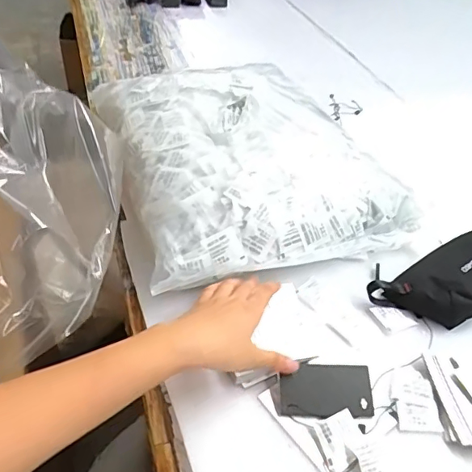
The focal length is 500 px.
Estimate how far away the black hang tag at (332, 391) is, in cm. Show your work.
Edges: (279, 391), (371, 391)
Physical size: about 9.0 cm
Size in the image = 371 - 279 = 92 px
Depth = focal length * physical size / size in the image = 500 * 9.0 / 92 = 48.9 cm
